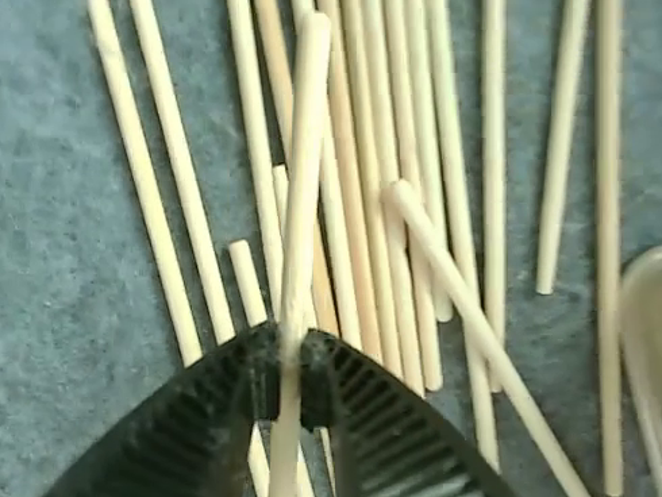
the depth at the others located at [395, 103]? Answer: 17.3 cm.
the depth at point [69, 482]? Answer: 8.3 cm.
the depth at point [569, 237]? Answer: 18.7 cm.
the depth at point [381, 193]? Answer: 17.7 cm.
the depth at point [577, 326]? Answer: 19.2 cm.
